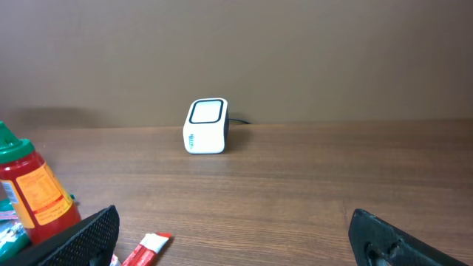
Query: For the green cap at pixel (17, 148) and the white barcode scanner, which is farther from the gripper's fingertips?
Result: white barcode scanner
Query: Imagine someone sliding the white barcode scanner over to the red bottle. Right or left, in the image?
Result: left
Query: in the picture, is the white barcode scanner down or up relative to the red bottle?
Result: up
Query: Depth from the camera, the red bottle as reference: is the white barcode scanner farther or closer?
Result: farther
